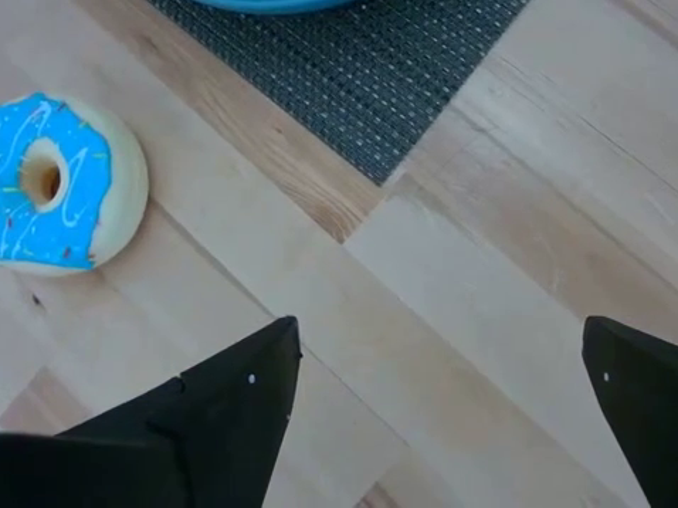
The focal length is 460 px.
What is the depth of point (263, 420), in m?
0.085
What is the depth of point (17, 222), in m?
0.194
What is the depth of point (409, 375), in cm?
19.7
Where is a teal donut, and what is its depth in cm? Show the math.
Pixel: (20, 233)
Opposite edges: (15, 260), (49, 98)
Span in pixels = √((49 − 15)² + (260 − 98)²) = 166 px
Actual span ≈ 7.1 cm
Distance from the camera = focal length × actual span / span in pixels = 460 × 7.1 / 166 = 19.7 cm
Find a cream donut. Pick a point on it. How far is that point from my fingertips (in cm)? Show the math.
Where the fingertips would meet: at (443, 334), depth ≈ 10.9 cm
Cream donut: at (51, 172), depth ≈ 20.7 cm
Ahead = object depth − fingertip depth = 20.7 − 10.9 = 9.8 cm
Right of the fingertips ≈ -16.7 cm
Down from the fingertips ≈ -5.6 cm
Straight-line distance = √(ahead² + right² + down²) = √(9.8² + (-16.7)² + (-5.6)²) = 20.2 cm
